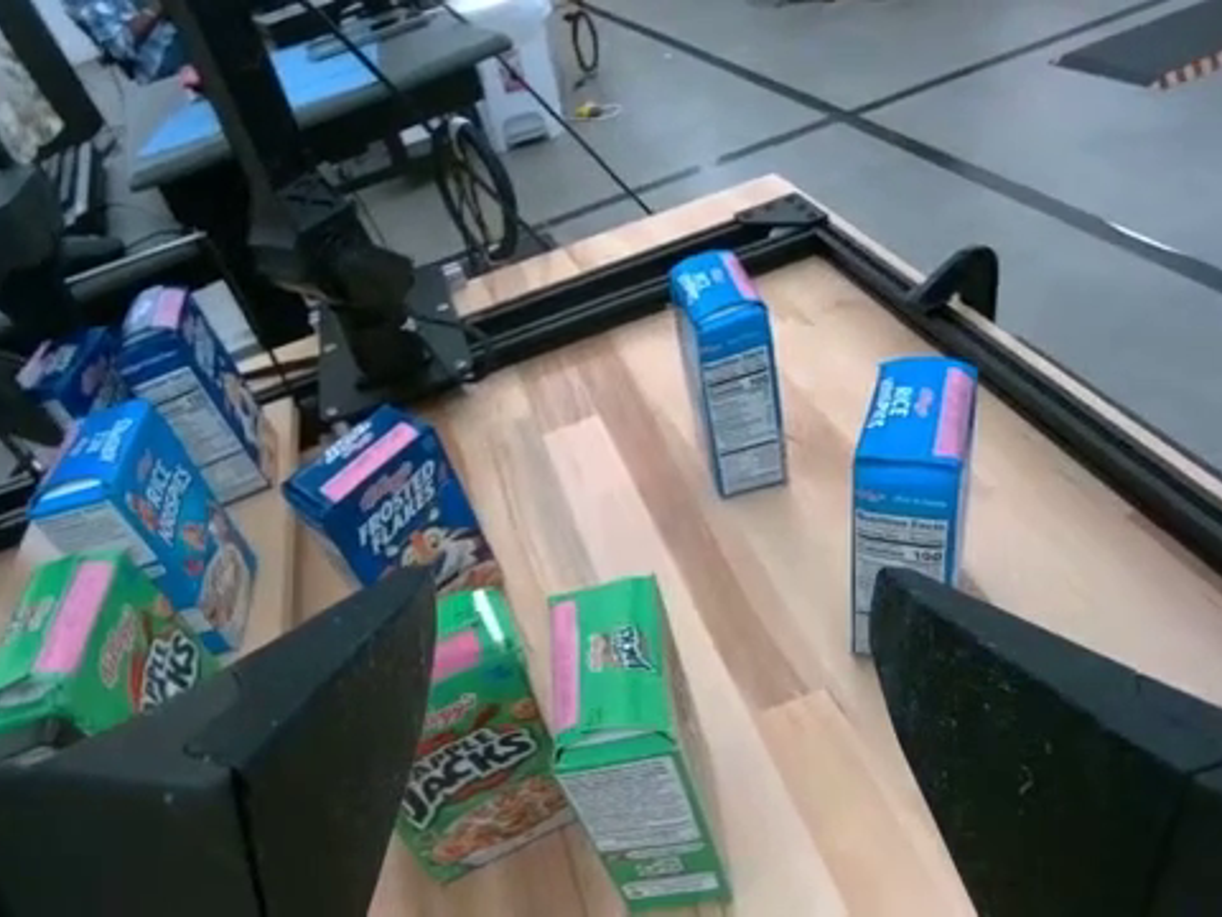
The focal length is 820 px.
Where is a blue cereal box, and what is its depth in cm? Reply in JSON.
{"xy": [912, 449], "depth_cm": 31.6}
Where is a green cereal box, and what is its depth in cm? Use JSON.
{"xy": [617, 676], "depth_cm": 26.9}
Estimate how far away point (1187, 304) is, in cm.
186.1
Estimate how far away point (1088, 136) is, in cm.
259.7
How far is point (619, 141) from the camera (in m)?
3.636
